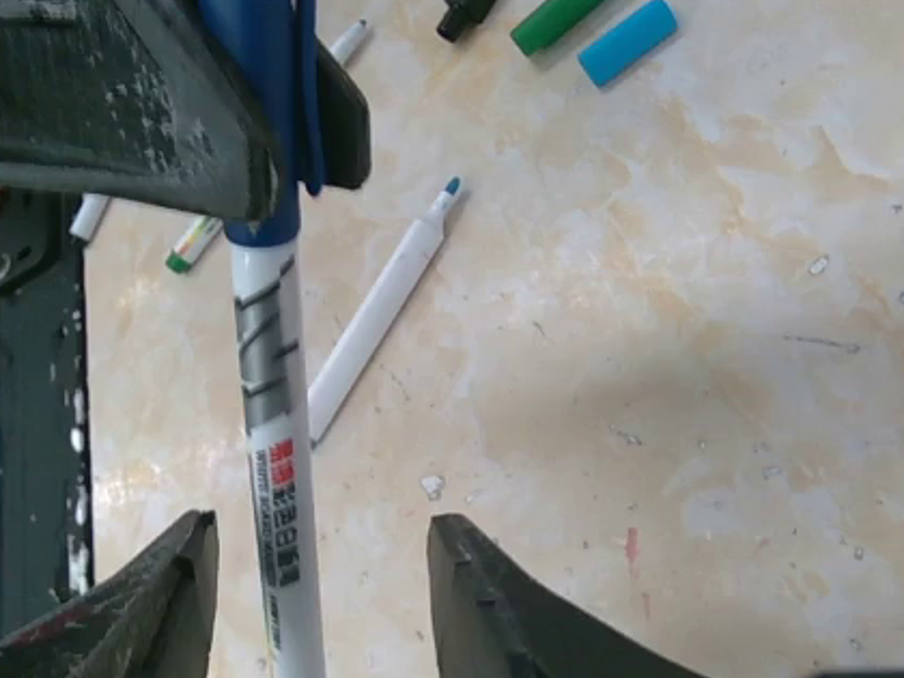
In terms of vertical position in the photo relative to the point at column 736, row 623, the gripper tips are further up.
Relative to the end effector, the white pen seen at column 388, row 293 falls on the right.
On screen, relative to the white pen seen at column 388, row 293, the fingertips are lower.
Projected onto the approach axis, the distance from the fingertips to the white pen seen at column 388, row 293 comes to 144 mm.
